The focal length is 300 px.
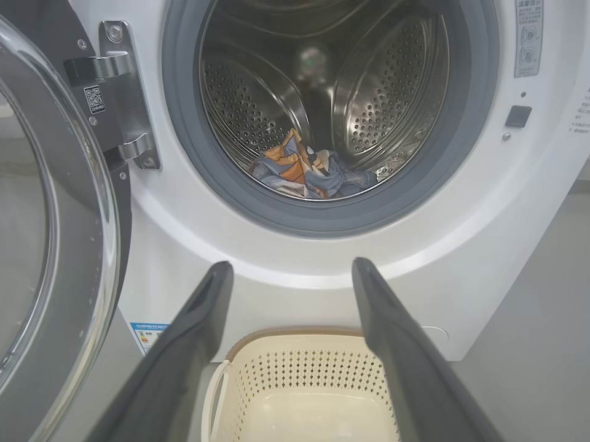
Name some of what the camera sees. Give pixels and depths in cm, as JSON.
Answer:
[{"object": "bright metal hinge", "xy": [120, 104], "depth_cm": 26.5}]

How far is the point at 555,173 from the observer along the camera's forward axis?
0.316 meters

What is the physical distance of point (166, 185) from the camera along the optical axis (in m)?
0.340

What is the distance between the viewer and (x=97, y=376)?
1.689 ft

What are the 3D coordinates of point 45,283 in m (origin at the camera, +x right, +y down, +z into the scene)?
(-0.176, 0.044, 0.209)

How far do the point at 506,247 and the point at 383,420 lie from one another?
1.072ft

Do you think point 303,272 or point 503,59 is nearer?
point 503,59

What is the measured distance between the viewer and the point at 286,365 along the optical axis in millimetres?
482

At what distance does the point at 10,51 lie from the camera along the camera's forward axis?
0.401 feet

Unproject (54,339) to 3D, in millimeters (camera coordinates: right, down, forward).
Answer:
(-156, 77, 192)

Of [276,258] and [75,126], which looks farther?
[276,258]

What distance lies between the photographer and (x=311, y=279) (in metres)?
0.421

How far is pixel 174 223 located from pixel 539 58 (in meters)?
0.420

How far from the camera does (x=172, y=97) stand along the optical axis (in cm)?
28.5

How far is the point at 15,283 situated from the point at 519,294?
90.1 cm

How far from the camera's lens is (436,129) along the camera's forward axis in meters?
0.335

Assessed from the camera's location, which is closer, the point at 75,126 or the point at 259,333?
the point at 75,126

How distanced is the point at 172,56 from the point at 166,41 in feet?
0.040
